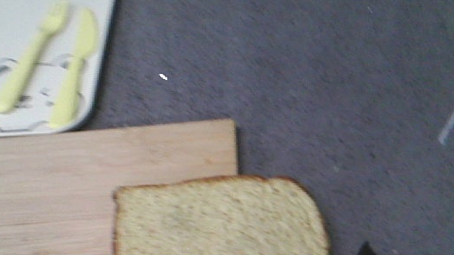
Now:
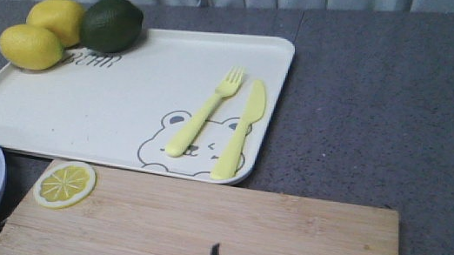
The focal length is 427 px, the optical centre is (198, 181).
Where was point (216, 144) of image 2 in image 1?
[50, 88]
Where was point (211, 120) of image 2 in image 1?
[41, 62]
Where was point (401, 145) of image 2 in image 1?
[234, 52]
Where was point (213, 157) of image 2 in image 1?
[48, 103]
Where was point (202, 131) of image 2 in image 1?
[32, 78]
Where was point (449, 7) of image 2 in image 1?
out of view
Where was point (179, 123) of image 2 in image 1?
[4, 73]
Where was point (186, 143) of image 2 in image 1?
[14, 95]
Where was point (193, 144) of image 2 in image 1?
[24, 93]
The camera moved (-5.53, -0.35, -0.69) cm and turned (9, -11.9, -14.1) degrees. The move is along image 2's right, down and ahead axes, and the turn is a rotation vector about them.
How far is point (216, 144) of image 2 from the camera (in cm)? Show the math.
Match in image 1: (50, 88)
Lens distortion: small
With the camera's turn undone = (50, 88) rotated by (-9, 11.9, 14.1) degrees = (163, 138)
Parallax in x = 163 − 216 = -53 px
Pixels from centre = 163 − 198 = -35 px
Depth = (focal length × move right − pixels from centre × move ahead) ÷ parallax = (427 × (-5.53) − (-35) × (-0.69)) ÷ (-53) = (-2361.31 − 24.15) ÷ (-53) = -2385.46 ÷ (-53) = 45.0 cm
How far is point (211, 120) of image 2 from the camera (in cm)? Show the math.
Match in image 1: (41, 62)
Lens distortion: small
With the camera's turn undone = (41, 62) rotated by (-9, 11.9, 14.1) degrees = (161, 114)
Parallax in x = 161 − 211 = -50 px
Pixels from centre = 161 − 198 = -37 px
Depth = (focal length × move right − pixels from centre × move ahead) ÷ parallax = (427 × (-5.53) − (-37) × (-0.69)) ÷ (-50) = (-2361.31 − 25.53) ÷ (-50) = -2386.84 ÷ (-50) = 47.7 cm
